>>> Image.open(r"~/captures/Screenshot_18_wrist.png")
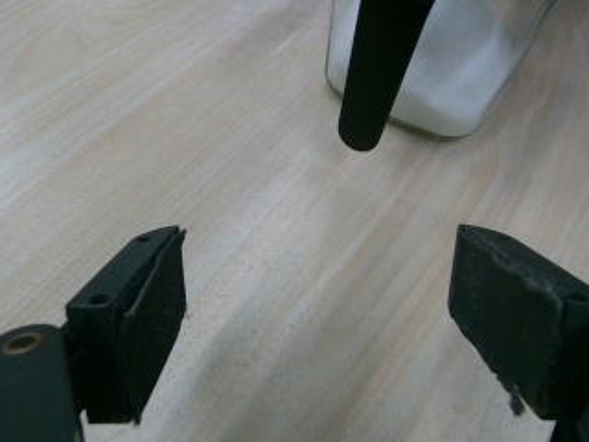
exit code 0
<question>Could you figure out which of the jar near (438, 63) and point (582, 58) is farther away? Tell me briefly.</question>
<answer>Point (582, 58).</answer>
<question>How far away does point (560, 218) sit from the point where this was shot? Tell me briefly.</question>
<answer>About 15.5 centimeters.</answer>
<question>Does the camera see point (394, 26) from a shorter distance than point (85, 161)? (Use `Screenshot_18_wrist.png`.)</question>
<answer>yes</answer>
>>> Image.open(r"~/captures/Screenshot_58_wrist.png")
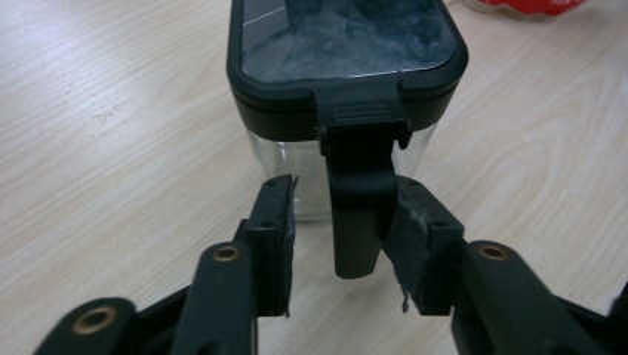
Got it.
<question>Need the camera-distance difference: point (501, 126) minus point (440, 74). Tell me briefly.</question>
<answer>Something like 9.4 centimeters.</answer>
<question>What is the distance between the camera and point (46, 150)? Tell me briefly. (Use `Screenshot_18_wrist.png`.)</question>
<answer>16.3 centimeters or so.</answer>
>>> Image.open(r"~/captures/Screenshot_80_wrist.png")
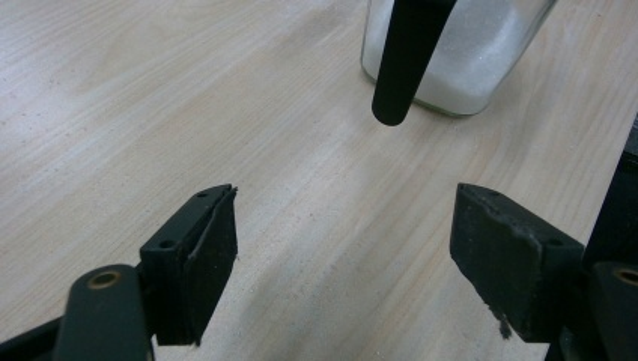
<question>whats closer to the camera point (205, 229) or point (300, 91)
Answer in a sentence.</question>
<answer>That would be point (205, 229).</answer>
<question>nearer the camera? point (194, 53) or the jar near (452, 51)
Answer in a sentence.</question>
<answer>The jar near (452, 51) is in front.</answer>
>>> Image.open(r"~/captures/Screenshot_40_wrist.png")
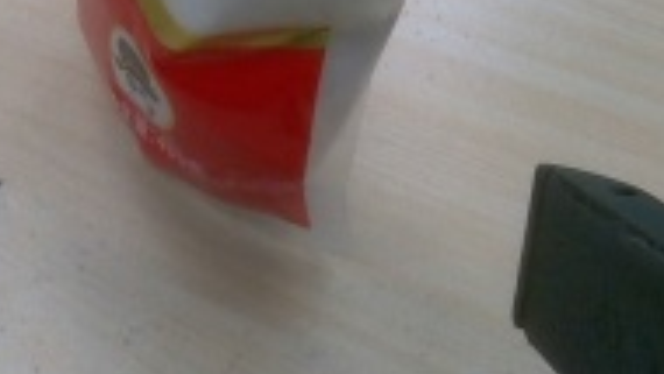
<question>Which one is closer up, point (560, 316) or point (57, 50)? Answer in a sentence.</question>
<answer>That would be point (560, 316).</answer>
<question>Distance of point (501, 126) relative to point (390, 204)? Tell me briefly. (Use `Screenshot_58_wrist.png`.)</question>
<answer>Somewhere around 14.5 centimeters.</answer>
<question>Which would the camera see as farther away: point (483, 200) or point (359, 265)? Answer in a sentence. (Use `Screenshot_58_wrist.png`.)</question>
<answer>Point (483, 200) is further away.</answer>
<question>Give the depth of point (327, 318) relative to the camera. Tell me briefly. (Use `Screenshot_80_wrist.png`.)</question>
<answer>Approximately 12.1 centimeters.</answer>
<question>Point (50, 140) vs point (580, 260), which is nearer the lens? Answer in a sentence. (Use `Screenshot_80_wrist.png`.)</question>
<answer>It looks like point (580, 260) is nearer.</answer>
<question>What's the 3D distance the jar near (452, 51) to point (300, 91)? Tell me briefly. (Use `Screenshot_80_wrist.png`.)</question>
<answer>Best guess: 7.8 centimeters.</answer>
